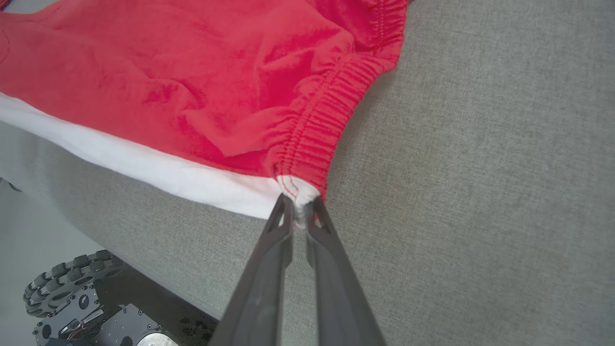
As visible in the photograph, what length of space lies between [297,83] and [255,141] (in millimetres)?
42

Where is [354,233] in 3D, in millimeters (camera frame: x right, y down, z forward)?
(27, 35, 134)

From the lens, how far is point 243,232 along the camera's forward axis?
150 millimetres

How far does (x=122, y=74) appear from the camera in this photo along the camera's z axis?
17.0 cm

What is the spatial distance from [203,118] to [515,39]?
192mm

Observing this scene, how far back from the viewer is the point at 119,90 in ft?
0.55

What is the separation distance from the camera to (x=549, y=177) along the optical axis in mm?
114

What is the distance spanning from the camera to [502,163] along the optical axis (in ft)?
0.39

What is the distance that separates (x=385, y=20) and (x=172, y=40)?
0.499ft

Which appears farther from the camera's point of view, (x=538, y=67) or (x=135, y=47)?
(x=135, y=47)

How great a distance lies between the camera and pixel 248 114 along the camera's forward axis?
0.478ft

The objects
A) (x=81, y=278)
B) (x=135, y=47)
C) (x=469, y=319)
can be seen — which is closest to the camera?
(x=469, y=319)

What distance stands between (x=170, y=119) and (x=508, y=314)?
0.22 m

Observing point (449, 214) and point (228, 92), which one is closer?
point (449, 214)

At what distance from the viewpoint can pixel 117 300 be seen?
1.259 feet

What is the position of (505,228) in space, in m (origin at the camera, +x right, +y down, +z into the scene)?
(0.100, 0.028, 0.116)

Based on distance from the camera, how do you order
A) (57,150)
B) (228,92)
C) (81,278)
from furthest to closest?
(81,278), (57,150), (228,92)

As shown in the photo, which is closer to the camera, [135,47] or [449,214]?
[449,214]

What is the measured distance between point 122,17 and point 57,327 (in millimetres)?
473

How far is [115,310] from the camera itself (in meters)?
0.38

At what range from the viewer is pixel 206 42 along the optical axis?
16.5 cm

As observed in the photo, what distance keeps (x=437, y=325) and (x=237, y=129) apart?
0.506 feet

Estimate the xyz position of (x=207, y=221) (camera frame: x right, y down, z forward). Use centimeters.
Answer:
(-6.8, 3.4, 16.0)
